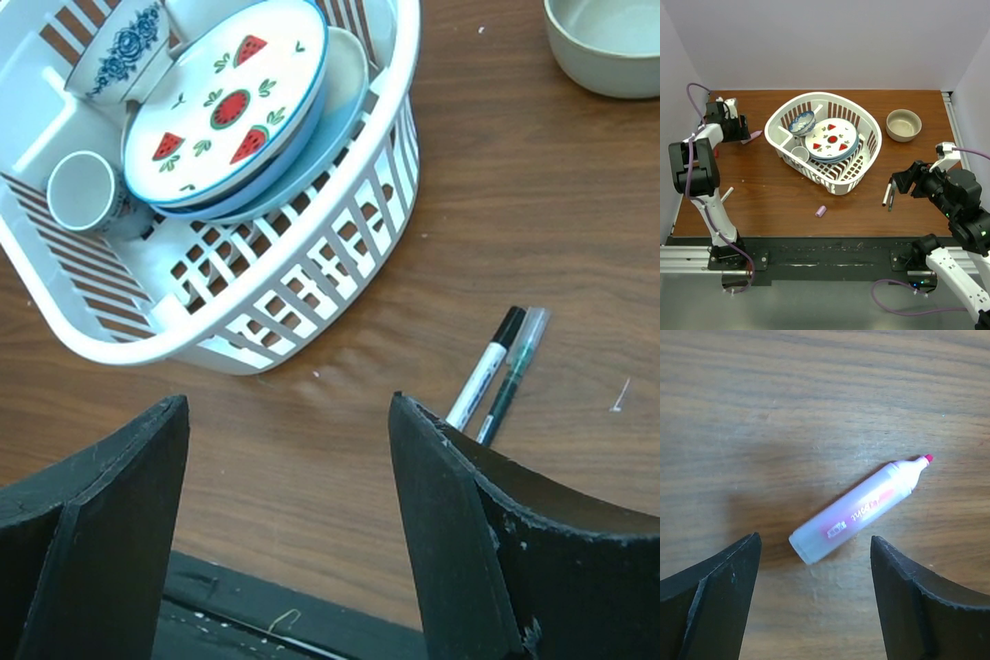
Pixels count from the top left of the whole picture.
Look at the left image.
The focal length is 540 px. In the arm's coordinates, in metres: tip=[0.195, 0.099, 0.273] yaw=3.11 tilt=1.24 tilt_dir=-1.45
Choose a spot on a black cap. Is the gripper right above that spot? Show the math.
Black cap: pixel (509, 326)
Spot straight below the gripper: (440, 476)
Error right in the image ≈ 0.058 m
Error up in the image ≈ 0.101 m
Image right, in the arm's axes = (cos(yaw), sin(yaw)) = (cos(3.11), sin(3.11)) = (-1.000, 0.032)
Image up, in the arm's axes = (-sin(yaw), cos(yaw)) = (-0.032, -1.000)
Move = error right × image right + error up × image up = 0.058 × (-1.000, 0.032) + 0.101 × (-0.032, -1.000) = (-0.061, -0.099) m
New position = tip + move = (0.195, 0.099) + (-0.061, -0.099) = (0.134, 0.000) m
Length of the move = √((-0.061)² + (-0.099)²) = 0.116 m
Lined up (within 0.02 m)? 0.116 ≥ 0.02, so no
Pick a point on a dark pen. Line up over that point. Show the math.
Dark pen: pixel (516, 372)
Spot straight below the gripper: (440, 476)
Error right in the image ≈ 0.058 m
Error up in the image ≈ 0.068 m
Image right, in the arm's axes = (cos(yaw), sin(yaw)) = (cos(3.11), sin(3.11)) = (-1.000, 0.032)
Image up, in the arm's axes = (-sin(yaw), cos(yaw)) = (-0.032, -1.000)
Move = error right × image right + error up × image up = 0.058 × (-1.000, 0.032) + 0.068 × (-0.032, -1.000) = (-0.060, -0.066) m
New position = tip + move = (0.195, 0.099) + (-0.060, -0.066) = (0.135, 0.033) m
Length of the move = √((-0.060)² + (-0.066)²) = 0.089 m
Lined up before the move (within 0.02 m)? 0.089 ≥ 0.02, so no
